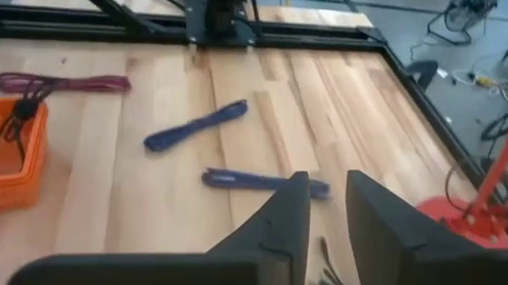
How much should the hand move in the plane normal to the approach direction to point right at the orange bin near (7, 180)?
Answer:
28.1 centimetres to the left, then 9.7 centimetres down.
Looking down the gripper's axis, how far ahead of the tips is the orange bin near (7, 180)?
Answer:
17.2 centimetres.
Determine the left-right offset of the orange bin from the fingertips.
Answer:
28.1 centimetres to the left.
